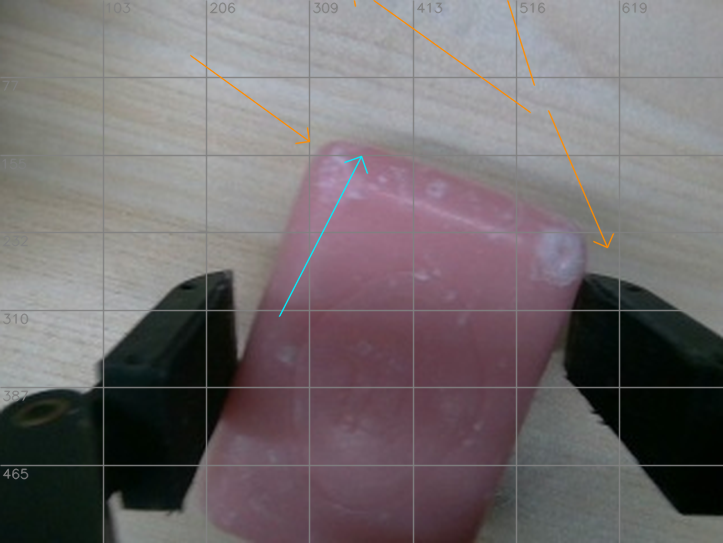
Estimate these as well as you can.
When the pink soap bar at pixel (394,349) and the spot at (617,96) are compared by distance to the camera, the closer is the pink soap bar at pixel (394,349).
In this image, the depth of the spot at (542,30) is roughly 10.8 centimetres.
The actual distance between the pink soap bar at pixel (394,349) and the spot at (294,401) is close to 2.0 centimetres.
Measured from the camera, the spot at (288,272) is 8.7 centimetres away.
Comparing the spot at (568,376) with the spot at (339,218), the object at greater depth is the spot at (568,376).
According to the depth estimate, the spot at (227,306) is 8.5 centimetres from the camera.
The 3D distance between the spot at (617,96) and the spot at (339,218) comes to 7.2 centimetres.
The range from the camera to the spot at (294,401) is 8.7 centimetres.
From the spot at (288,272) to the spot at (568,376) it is 6.5 centimetres.
